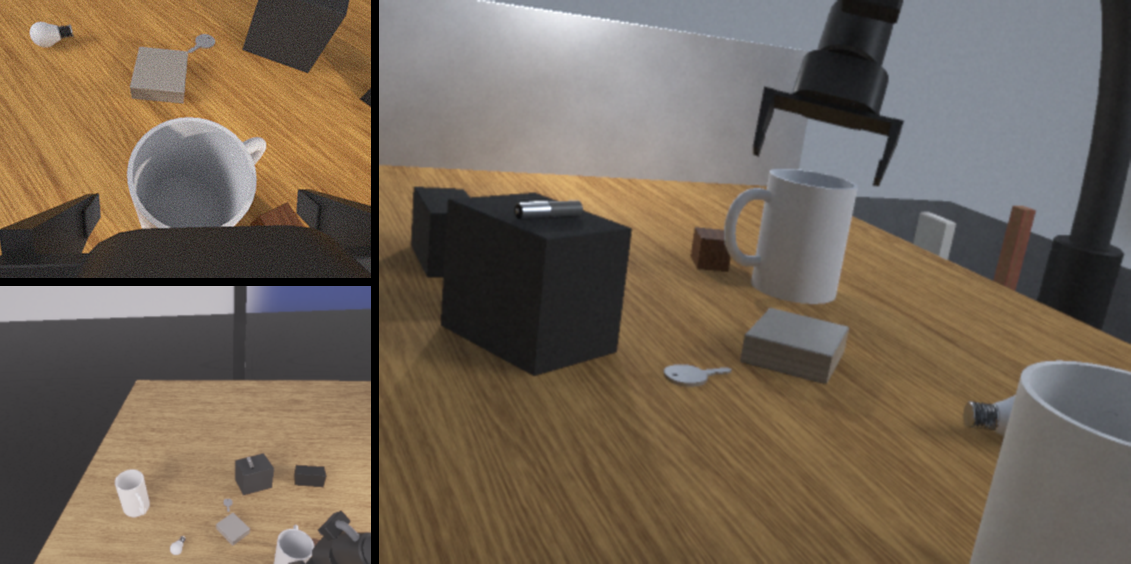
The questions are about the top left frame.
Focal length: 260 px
camera range to the box at pixel (159, 75)	30.7 cm
camera range to the bulb at pixel (49, 33)	32.9 cm
camera range to the mug at pixel (192, 174)	25.5 cm
